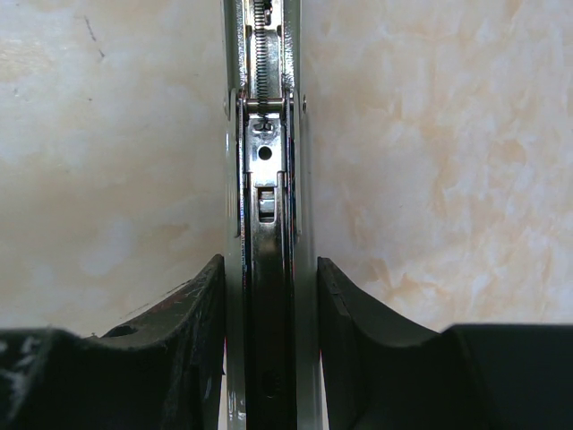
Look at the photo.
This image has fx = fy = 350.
**Question:** Tell me the distance from the viewpoint to point <94, 162>. (in mm) Roughly is fine.
**Answer:** 125 millimeters.

**Question:** Range to point <180, 59> (mm)? Roughly is fine.
**Answer:** 125 millimeters.

**Question:** Report the point-to-point distance between point <180, 59> and point <50, 16>. (in mm) Roughly is fine.
**Answer:** 40 millimeters.

